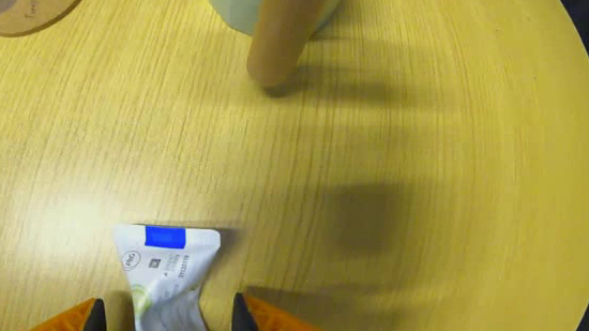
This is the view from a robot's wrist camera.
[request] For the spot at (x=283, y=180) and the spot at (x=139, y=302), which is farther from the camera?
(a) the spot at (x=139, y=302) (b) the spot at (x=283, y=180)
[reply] b
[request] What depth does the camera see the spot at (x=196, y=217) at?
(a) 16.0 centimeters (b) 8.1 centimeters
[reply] a
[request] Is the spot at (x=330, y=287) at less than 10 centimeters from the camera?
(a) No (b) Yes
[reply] a
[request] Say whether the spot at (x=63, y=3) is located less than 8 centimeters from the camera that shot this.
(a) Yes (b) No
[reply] b
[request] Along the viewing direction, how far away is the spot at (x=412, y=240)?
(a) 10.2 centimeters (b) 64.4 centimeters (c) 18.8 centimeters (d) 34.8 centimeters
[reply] c
